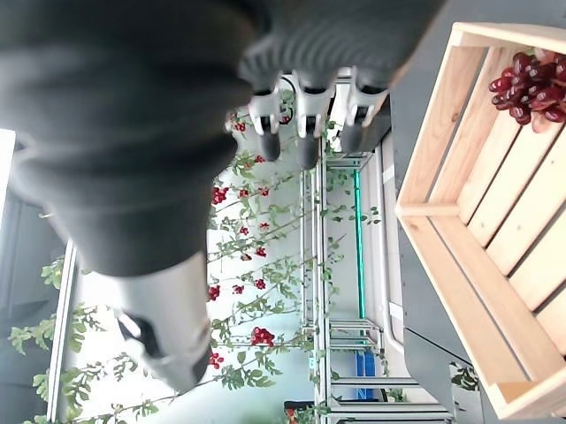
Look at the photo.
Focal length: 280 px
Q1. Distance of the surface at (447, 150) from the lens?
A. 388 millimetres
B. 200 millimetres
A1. A. 388 millimetres

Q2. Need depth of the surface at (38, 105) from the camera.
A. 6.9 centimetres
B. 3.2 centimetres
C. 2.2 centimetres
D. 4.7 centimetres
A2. A. 6.9 centimetres

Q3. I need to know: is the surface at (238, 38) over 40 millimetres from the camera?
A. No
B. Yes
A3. B. Yes

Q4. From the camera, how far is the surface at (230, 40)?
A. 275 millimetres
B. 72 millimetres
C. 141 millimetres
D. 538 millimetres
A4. B. 72 millimetres

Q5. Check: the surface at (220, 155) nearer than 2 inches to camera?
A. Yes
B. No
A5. B. No

